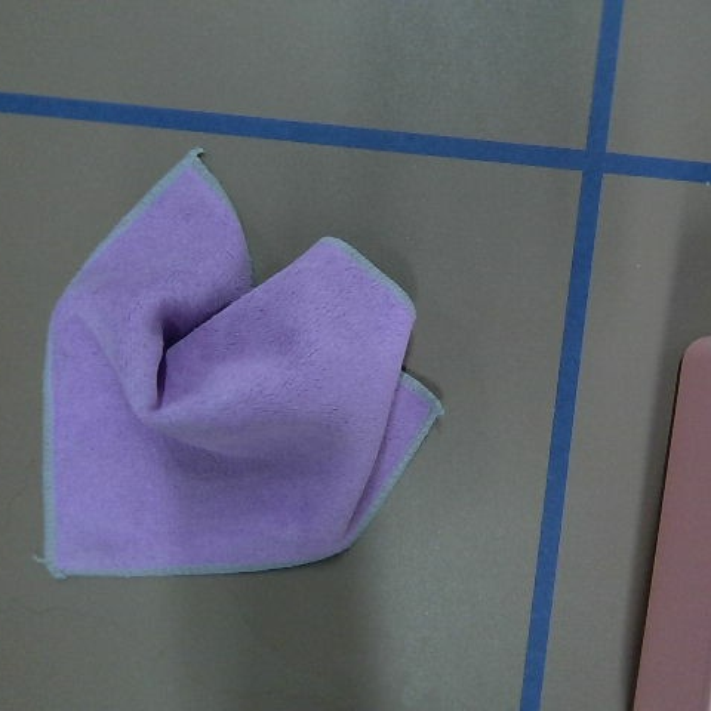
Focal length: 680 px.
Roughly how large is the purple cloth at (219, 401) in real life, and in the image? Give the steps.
Real size ≈ 20.3 cm
Edge pixels: (108, 573), (326, 239)
Size in pixels = √((326 - 108)² + (573 - 239)²) = 399 px
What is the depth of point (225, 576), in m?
0.350
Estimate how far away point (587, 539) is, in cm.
34.4
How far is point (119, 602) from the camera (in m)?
0.351
